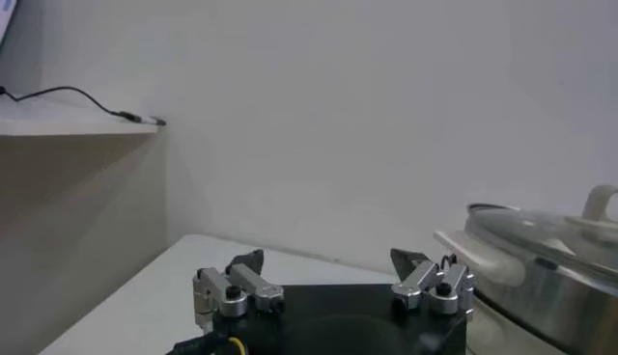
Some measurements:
**Looking at this photo, what's the depth of pixel x=50, y=147 (millimetres)?**
660

**Would you say pixel x=361, y=220 sits under 1000 millimeters away from the camera? Reply YES or NO.**
YES

**Find the distance between pixel x=481, y=283 and the camera. Give it in millimetres.**
303

**Tell me how far it is between pixel x=481, y=283 and pixel x=361, y=220. Give it in millimetres.**
378

**Find the distance between pixel x=334, y=205 and the camera. Give it in millimetres.**
674

**Depth estimate for pixel x=210, y=58, please. Give it in millimetres.**
640

**I'd like the distance from the camera to pixel x=377, y=126. Give it in millimetres.**
648

**Based on this photo, what's the distance between pixel x=50, y=147 and pixel x=334, y=205 (millimetres)?**
610

